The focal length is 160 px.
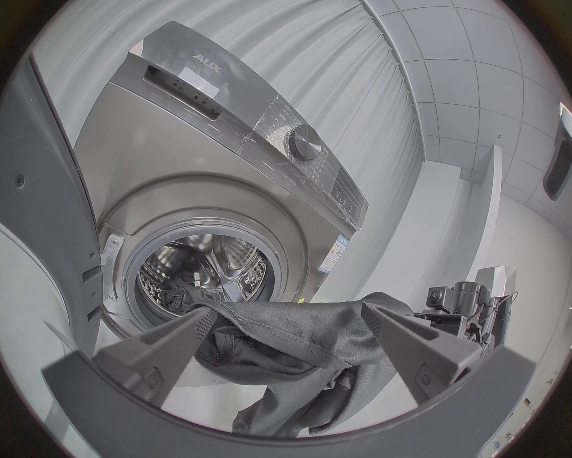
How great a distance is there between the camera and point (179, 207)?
0.627 feet

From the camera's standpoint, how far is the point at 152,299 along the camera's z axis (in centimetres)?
26.6

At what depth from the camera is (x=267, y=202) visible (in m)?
0.259

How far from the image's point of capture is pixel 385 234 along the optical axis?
1.943 meters

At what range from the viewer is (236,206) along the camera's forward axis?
23.6cm

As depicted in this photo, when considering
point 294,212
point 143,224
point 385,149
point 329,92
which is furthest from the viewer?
point 385,149

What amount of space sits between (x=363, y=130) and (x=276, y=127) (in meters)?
1.202

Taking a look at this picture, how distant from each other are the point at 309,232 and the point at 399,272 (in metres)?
2.367

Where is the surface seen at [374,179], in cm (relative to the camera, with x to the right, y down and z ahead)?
(84.5, -46.5, 131.7)

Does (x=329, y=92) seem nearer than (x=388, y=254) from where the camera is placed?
Yes

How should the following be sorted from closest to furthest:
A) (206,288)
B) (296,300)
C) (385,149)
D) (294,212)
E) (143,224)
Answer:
(143,224) < (294,212) < (296,300) < (206,288) < (385,149)

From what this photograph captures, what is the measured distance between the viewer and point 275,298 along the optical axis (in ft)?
1.149

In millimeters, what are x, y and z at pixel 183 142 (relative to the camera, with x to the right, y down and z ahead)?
(-126, -108, 155)

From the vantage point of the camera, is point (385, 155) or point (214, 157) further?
point (385, 155)

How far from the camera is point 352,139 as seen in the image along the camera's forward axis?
986mm

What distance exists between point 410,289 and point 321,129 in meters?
2.345

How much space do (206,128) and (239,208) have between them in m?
0.126

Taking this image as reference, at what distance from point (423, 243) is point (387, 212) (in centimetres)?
85.5

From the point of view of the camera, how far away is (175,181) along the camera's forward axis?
0.175 meters

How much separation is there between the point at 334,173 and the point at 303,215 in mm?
109

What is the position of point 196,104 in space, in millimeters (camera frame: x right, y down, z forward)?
(-111, -156, 144)

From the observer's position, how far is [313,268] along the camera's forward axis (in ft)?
1.249

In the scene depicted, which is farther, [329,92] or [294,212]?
[329,92]
